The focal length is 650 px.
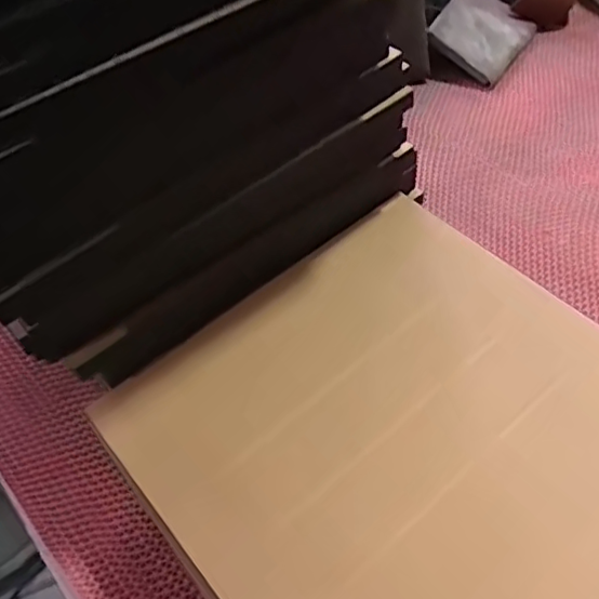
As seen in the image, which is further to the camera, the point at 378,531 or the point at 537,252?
the point at 537,252

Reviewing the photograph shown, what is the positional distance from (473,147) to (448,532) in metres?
0.382

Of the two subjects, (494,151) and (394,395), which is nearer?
(394,395)

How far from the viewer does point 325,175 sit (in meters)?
0.368

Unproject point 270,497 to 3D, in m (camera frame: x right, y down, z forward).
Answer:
(-0.014, 0.096, 0.319)

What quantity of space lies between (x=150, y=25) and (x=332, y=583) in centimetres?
24.3

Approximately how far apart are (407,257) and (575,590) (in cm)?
19.9

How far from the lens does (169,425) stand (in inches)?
13.39

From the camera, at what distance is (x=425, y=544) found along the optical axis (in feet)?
0.997

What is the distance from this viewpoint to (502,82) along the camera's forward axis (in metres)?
0.660

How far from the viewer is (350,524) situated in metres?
0.311

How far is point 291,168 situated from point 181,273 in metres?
0.079

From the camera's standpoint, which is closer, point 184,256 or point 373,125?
point 184,256

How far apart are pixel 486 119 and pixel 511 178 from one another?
8.6 centimetres

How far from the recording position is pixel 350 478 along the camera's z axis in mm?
324

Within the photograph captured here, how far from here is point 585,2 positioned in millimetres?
729

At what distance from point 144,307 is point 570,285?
333 millimetres

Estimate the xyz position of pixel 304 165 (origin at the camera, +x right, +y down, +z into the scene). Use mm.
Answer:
(3, -71, 348)

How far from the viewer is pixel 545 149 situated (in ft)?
1.954

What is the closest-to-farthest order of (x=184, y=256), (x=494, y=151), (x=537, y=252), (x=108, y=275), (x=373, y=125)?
(x=108, y=275), (x=184, y=256), (x=373, y=125), (x=537, y=252), (x=494, y=151)

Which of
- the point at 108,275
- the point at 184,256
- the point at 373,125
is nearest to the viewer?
the point at 108,275

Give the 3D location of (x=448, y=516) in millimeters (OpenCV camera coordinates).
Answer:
(70, 103, 312)

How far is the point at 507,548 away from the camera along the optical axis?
299 millimetres
